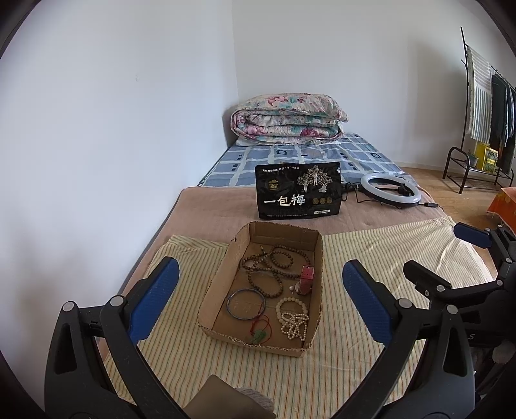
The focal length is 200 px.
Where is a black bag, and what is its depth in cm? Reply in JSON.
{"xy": [289, 190], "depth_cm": 53.0}
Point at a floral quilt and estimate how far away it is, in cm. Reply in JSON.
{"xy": [285, 118], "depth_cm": 115.2}
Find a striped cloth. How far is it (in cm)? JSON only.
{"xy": [171, 360], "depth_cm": 22.7}
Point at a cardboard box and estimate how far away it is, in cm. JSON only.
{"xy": [230, 278], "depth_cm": 36.6}
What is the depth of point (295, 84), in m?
1.419
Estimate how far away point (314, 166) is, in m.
0.506
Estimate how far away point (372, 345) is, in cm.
22.5
